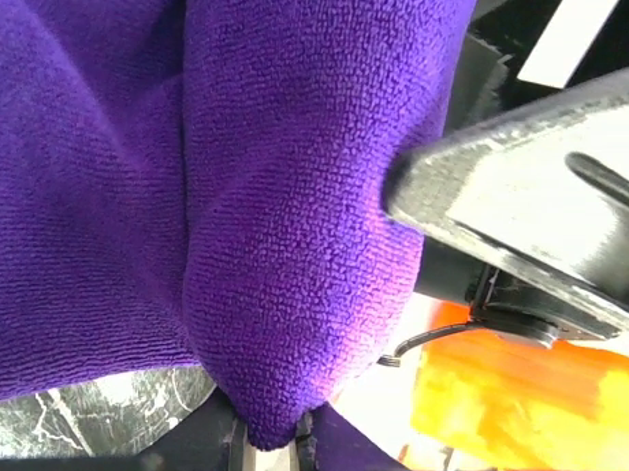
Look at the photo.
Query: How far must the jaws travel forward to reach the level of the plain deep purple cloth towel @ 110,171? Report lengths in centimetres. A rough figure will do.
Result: 2 cm
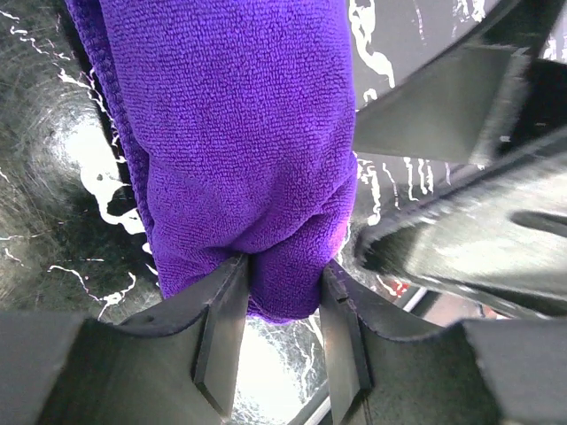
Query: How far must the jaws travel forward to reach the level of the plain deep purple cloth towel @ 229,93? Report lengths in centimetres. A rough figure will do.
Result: 1 cm
